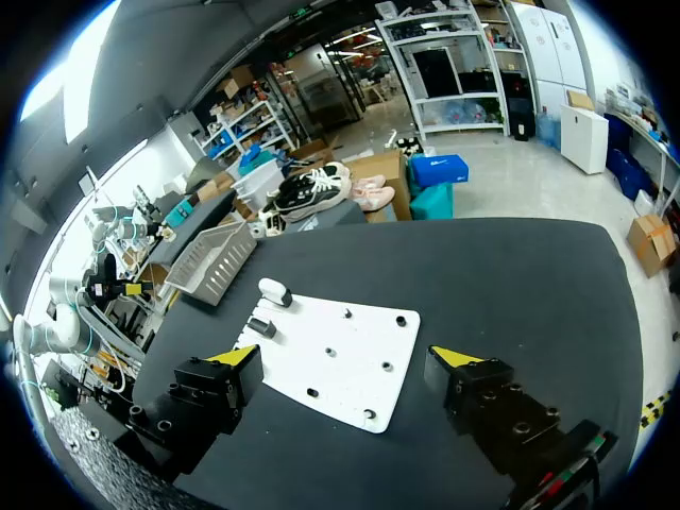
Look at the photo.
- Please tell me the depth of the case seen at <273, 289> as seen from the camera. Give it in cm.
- 34.3 centimetres
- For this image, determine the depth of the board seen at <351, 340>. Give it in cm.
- 28.6 centimetres
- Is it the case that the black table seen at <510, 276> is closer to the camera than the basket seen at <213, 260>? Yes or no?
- yes
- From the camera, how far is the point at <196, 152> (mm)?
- 3743 millimetres
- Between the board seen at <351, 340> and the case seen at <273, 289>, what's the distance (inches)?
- 5.8 inches
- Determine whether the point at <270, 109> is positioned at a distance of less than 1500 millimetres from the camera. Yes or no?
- no
